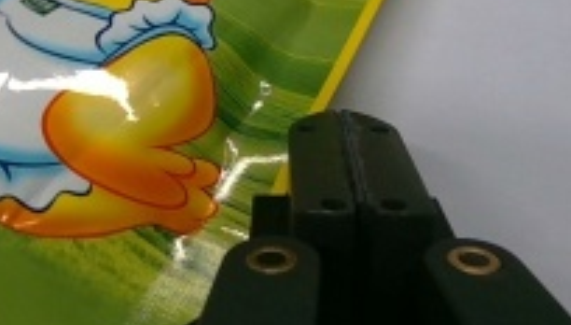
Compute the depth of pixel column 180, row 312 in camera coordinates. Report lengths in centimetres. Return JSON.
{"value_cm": 9.5}
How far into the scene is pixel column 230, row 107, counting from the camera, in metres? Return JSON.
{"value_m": 0.113}
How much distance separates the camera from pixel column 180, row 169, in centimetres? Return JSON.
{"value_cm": 10.4}
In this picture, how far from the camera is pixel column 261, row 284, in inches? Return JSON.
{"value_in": 2.7}
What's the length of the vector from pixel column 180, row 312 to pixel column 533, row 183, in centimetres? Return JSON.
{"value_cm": 7.1}
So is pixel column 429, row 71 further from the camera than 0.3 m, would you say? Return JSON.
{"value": false}
